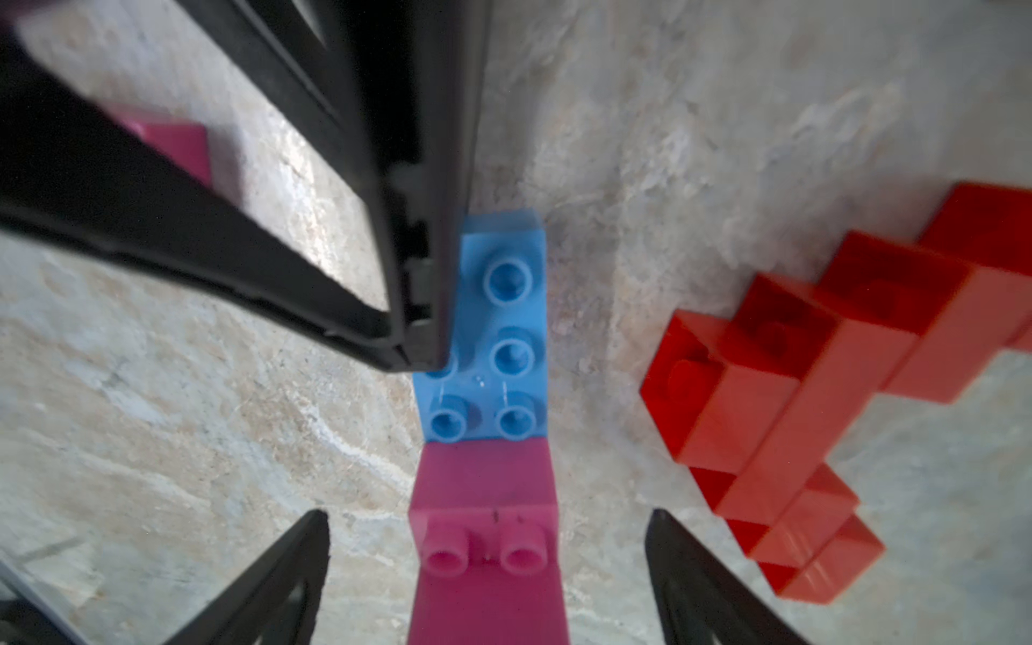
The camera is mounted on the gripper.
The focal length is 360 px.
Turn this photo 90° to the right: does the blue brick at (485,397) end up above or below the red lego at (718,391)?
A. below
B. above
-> B
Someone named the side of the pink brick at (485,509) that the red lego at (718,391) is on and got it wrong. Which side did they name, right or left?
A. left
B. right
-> A
